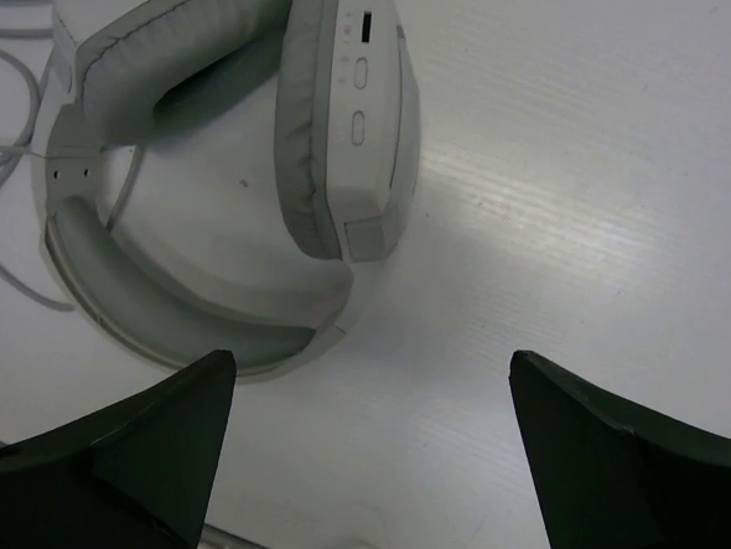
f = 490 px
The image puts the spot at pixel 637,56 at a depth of 243 mm.
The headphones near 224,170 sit 281 mm from the camera.
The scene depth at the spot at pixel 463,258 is 269 mm.
